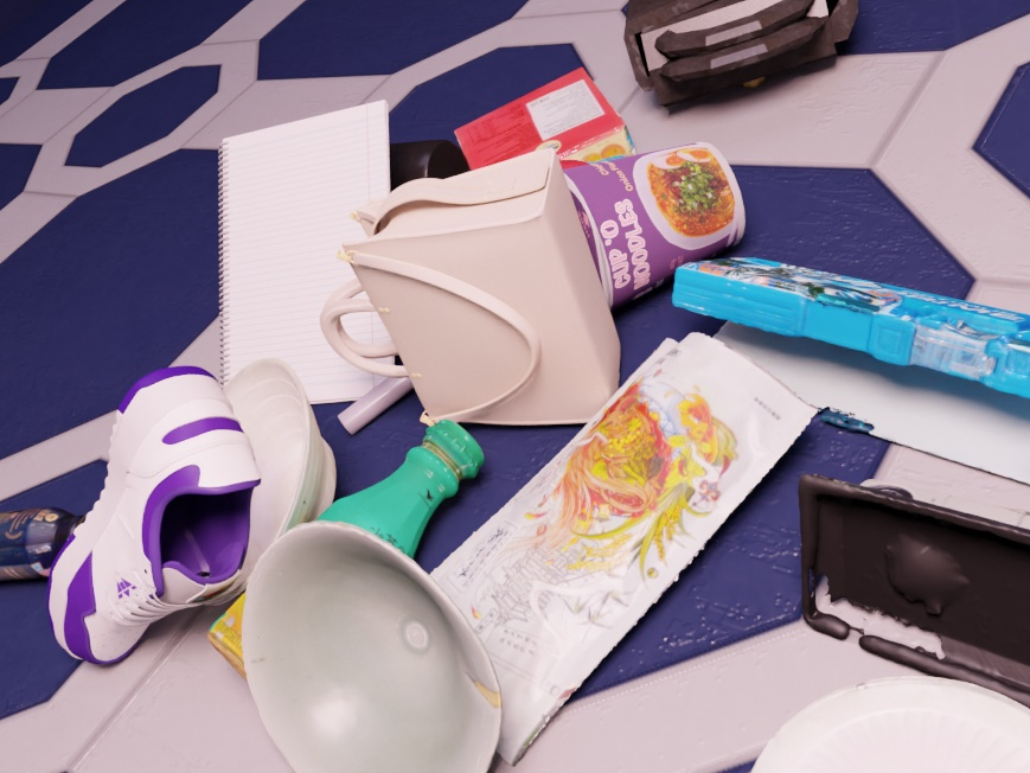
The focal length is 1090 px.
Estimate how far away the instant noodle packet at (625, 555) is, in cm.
65.7
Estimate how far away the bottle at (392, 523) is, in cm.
70.5
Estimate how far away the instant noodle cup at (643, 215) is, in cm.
80.8
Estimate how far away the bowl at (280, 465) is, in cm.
77.1
